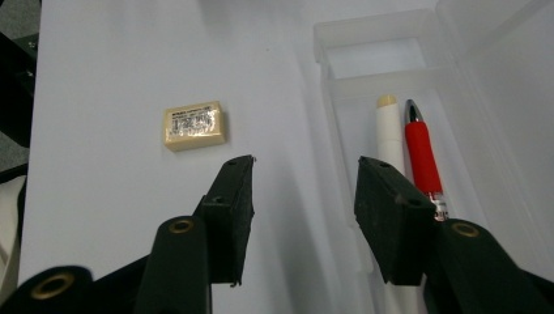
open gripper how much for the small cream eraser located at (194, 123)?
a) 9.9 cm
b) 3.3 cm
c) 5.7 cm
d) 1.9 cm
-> b
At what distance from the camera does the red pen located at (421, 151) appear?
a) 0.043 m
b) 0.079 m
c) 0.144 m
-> c
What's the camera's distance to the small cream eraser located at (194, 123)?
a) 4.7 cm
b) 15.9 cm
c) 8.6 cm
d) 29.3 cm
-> b
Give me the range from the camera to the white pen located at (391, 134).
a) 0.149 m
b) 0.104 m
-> a
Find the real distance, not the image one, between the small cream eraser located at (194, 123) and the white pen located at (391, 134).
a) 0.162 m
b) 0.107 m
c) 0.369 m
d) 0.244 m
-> b
